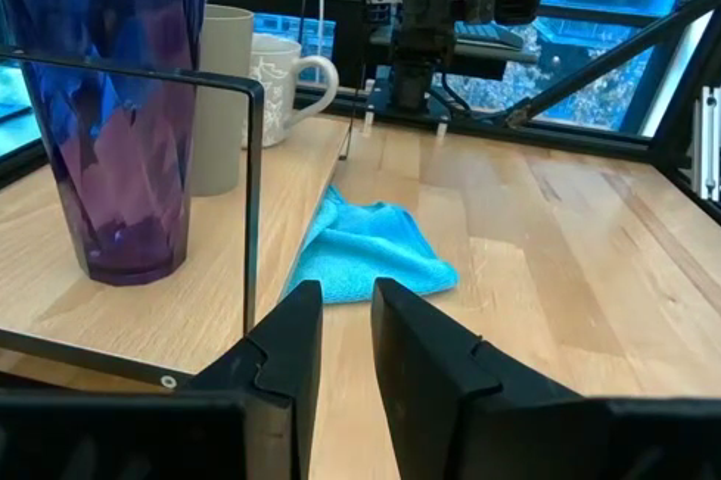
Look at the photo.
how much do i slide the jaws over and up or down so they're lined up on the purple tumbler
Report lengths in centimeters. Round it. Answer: The move is 9 cm left and 7 cm up.
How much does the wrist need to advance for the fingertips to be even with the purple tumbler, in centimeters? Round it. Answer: 10 cm more.
